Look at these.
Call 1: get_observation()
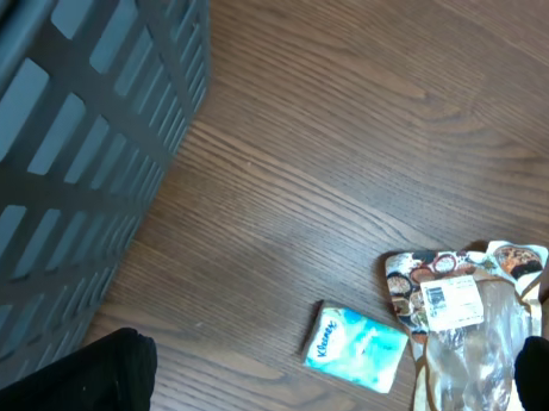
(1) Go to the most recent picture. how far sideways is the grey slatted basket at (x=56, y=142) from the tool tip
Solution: 91 millimetres to the left
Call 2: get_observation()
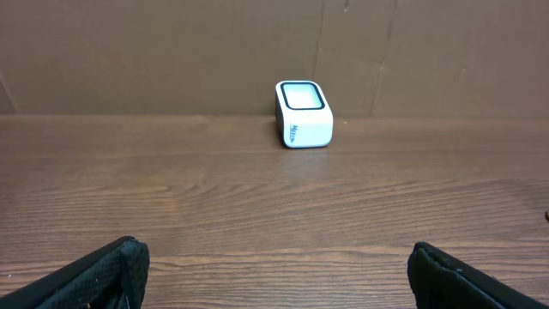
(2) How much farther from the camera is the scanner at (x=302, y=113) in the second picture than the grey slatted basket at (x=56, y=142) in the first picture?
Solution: 358 millimetres
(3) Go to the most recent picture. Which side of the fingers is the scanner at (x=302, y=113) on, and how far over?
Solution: 46 millimetres to the right
